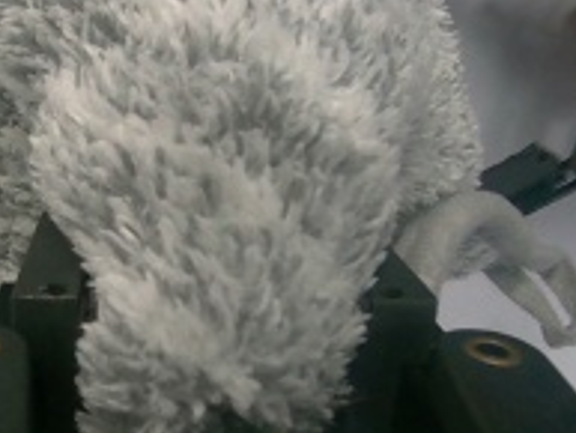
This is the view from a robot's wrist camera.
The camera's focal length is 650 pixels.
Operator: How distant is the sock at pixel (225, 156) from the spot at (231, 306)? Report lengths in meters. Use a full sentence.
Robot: The actual distance between the spot at (231, 306) and the sock at pixel (225, 156) is close to 0.017 m.
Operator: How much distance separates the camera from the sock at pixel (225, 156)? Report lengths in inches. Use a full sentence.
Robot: Along the camera's viewing axis, the sock at pixel (225, 156) is 3.0 in out.
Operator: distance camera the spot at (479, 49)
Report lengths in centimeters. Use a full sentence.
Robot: Seen from the camera, the spot at (479, 49) lies at a depth of 26.0 cm.
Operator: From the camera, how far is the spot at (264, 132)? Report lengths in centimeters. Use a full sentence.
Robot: Measured from the camera, the spot at (264, 132) is 7.7 cm away.
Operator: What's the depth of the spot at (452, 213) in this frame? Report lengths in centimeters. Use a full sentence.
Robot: The spot at (452, 213) has a depth from the camera of 11.8 cm.
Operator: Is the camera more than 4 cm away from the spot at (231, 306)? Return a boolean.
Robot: True
